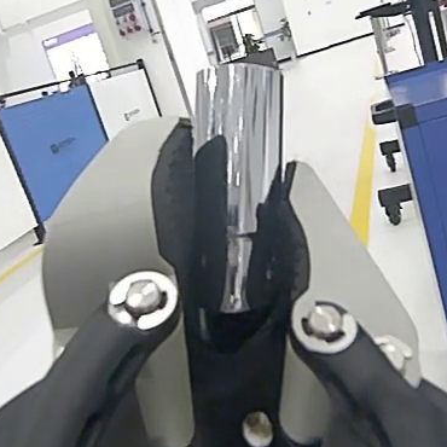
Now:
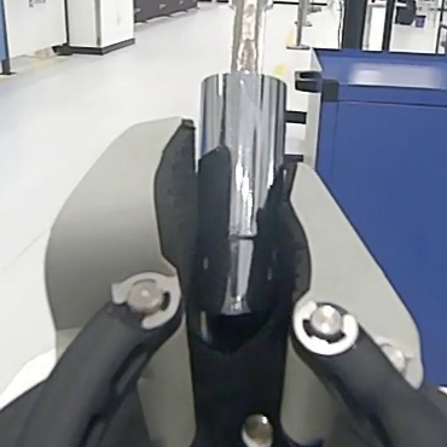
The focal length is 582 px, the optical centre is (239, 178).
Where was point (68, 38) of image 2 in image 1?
hidden
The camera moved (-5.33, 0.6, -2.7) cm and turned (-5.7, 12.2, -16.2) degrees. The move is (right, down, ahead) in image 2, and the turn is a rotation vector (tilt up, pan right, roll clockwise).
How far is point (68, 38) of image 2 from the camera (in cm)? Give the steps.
Same point in image 1: hidden, so can't triangulate
Estimated depth ≈ 612.9 cm
